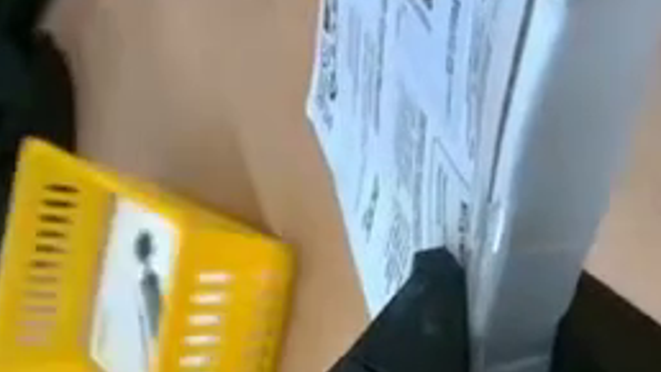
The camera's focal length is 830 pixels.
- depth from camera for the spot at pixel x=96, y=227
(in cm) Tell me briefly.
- 39.8 cm.
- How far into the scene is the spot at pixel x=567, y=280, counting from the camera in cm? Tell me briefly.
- Estimated at 8.2 cm.
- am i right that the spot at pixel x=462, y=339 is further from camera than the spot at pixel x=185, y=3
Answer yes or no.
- No.
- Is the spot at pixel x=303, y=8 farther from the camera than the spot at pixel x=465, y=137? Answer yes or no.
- Yes.
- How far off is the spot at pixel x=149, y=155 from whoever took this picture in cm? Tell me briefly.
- Approximately 41.1 cm.
